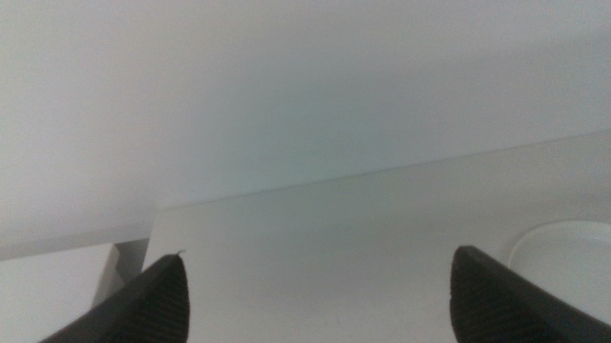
> distance pixel <81, 194> and pixel <162, 243>
(Unit: meters)
0.156m.
> What's the spatial distance between pixel <326, 204> and pixel <530, 24> in meters?
0.379m.
> Pixel <242, 60> is how far from the camera in meters?
0.579m.
> How far is pixel <512, 108> away from pixel <242, 60> in meters?
0.415m.
